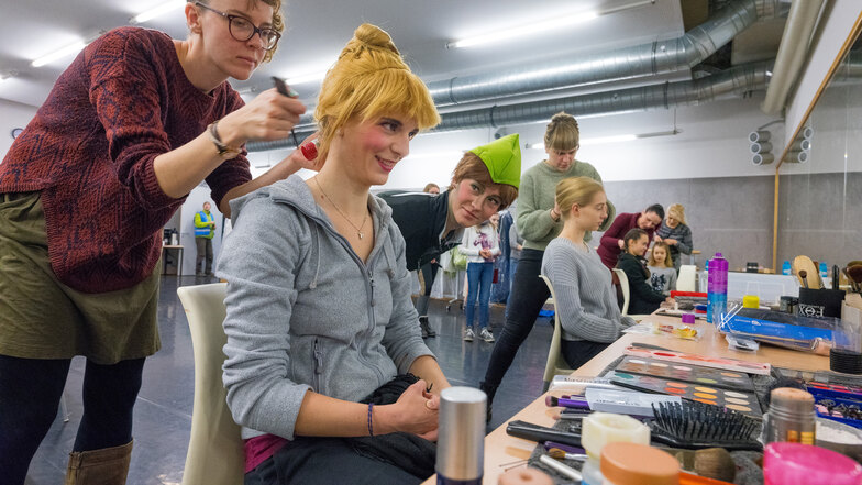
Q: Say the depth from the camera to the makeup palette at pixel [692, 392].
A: 73.8 cm
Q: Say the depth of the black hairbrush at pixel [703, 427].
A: 60.2 cm
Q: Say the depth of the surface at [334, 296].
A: 76.3 cm
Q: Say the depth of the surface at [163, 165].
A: 70.6 cm
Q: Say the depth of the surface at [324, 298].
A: 75.6 cm
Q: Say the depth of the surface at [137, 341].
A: 90.5 cm
